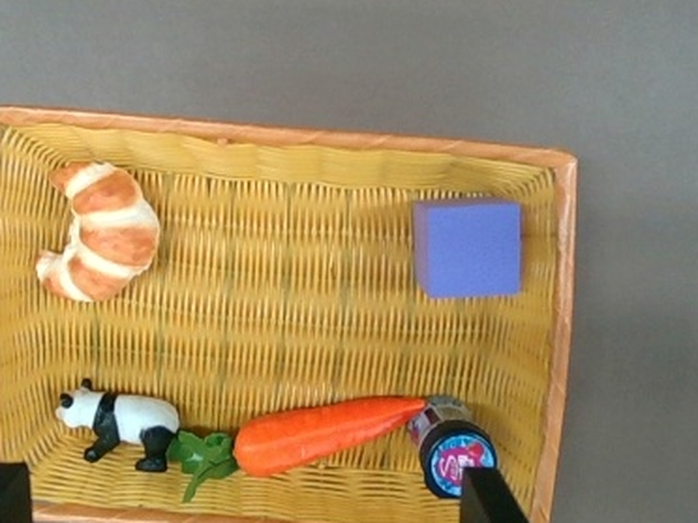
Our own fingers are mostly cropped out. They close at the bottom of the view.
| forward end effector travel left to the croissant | 12.9 in |
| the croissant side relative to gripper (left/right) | left |
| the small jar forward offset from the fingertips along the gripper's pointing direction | 11.8 in |
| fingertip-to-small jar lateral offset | right by 4.3 in |
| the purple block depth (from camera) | 18.6 in |
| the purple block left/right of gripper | right |
